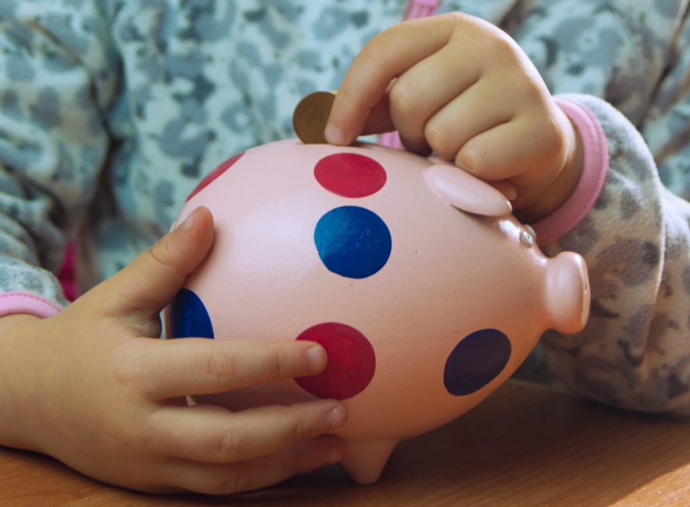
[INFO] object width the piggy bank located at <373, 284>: 99 millimeters
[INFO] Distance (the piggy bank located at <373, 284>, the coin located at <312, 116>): 79 millimeters
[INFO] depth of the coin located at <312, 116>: 384 millimeters
